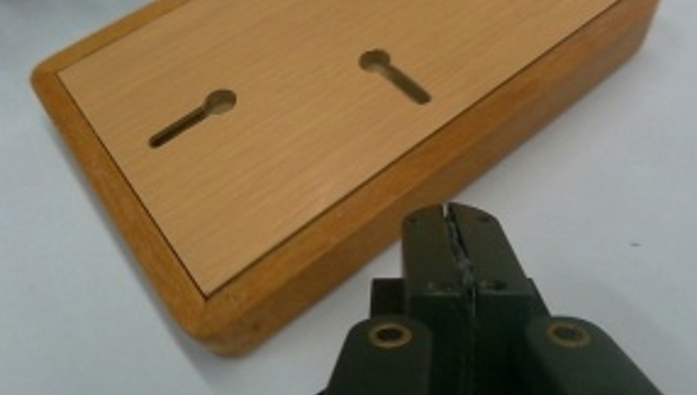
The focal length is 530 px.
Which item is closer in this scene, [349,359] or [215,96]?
[349,359]

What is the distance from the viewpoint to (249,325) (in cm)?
13.0

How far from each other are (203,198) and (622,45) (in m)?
0.134

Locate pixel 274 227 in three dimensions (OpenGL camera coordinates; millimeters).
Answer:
(-18, -8, -135)

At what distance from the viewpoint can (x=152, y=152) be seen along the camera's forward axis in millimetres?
155

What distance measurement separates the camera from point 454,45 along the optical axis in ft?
0.525

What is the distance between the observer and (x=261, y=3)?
0.605ft

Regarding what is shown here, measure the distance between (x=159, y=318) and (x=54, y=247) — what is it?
0.045 meters

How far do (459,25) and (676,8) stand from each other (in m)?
0.088

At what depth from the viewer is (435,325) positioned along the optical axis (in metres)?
0.072

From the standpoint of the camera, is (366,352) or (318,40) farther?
(318,40)

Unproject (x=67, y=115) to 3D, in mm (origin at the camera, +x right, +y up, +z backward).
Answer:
(-84, 24, -169)

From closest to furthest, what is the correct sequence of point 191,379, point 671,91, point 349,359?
point 349,359
point 191,379
point 671,91

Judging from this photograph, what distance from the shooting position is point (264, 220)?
0.137m

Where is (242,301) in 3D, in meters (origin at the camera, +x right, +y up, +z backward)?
(-0.024, -0.024, -0.126)

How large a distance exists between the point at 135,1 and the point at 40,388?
0.158 meters

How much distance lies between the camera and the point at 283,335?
143 mm

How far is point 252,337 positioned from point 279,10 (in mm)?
107

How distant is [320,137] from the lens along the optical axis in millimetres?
148

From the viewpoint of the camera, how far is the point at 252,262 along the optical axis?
0.131 meters

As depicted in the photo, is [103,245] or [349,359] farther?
[103,245]

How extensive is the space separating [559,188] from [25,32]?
218mm

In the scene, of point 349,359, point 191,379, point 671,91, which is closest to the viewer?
point 349,359
